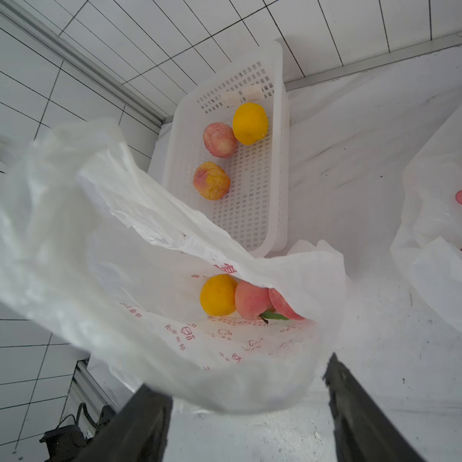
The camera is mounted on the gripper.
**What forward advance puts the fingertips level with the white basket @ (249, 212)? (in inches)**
15.7 inches

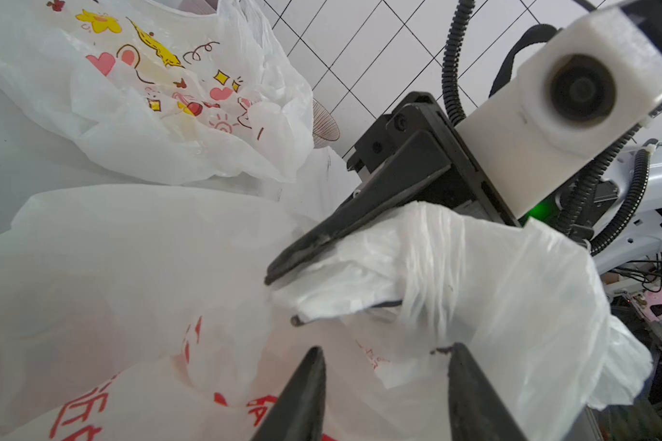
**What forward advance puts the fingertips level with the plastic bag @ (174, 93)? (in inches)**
12.4 inches

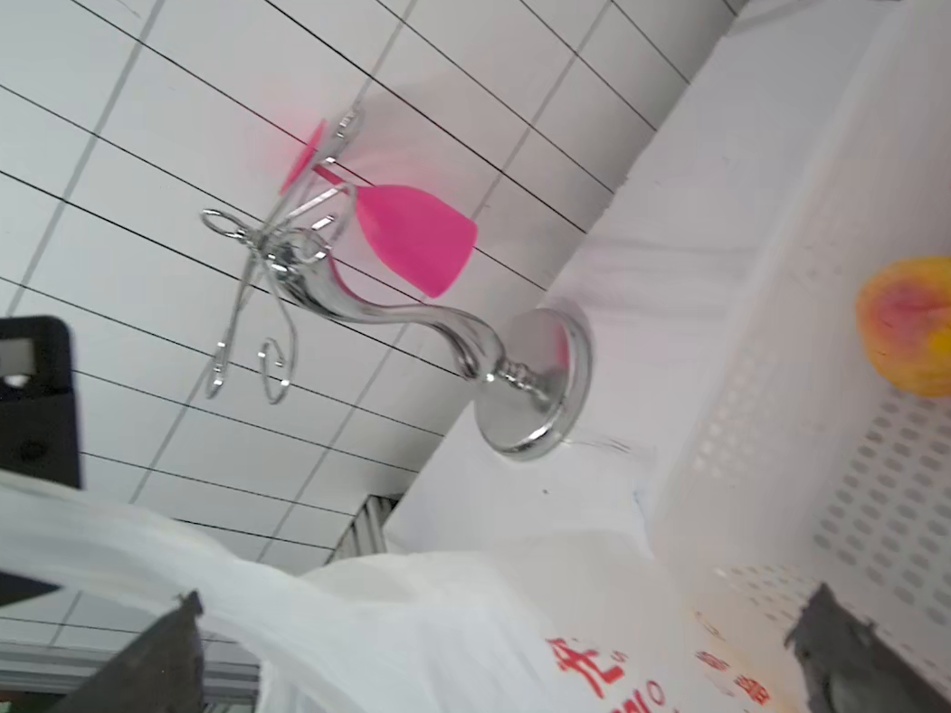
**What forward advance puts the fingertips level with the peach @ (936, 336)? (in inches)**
8.2 inches

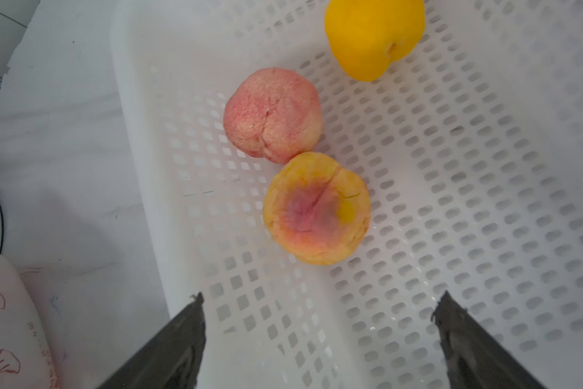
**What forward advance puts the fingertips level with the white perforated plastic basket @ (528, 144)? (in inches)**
4.7 inches

